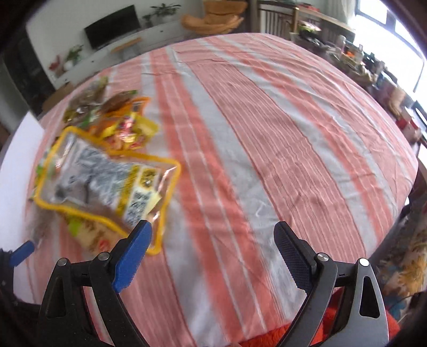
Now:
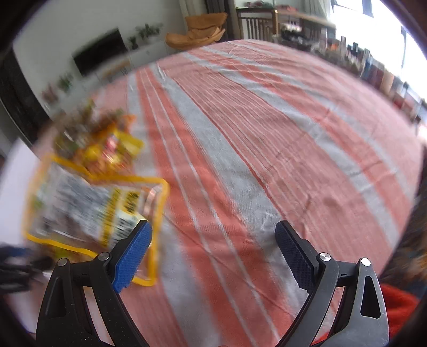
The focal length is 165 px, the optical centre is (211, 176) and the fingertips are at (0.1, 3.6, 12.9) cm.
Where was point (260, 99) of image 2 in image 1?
[269, 99]
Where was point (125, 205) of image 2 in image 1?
[142, 180]
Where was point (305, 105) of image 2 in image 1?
[310, 110]
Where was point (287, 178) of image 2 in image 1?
[282, 174]
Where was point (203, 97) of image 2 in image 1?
[216, 89]
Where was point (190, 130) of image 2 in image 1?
[202, 119]
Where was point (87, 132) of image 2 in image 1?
[99, 108]
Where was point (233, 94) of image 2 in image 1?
[244, 90]
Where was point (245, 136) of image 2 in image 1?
[251, 132]
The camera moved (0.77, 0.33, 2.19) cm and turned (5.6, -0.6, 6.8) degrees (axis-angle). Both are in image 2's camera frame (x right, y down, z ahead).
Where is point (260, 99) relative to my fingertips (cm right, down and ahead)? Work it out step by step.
In image 1: (269, 99)
Lens distortion: too large to triangulate
Depth by eye: about 20.7 cm
Right of the camera: about 6.9 cm
Down from the camera: about -10.9 cm
Offset = (right, down, depth) - fingertips = (6.9, -10.9, 20.7) - (0.1, 3.6, 12.9) = (6.8, -14.5, 7.8) cm
Between the fingers? no
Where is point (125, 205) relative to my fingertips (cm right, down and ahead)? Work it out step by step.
In image 1: (142, 180)
Lens distortion: too large to triangulate
Depth by eye: about 13.0 cm
Right of the camera: about -7.6 cm
Down from the camera: about 2.5 cm
Offset = (right, down, depth) - fingertips = (-7.6, 2.5, 13.0) - (0.1, 3.6, 12.9) = (-7.7, -1.1, 0.1) cm
Between the fingers? no
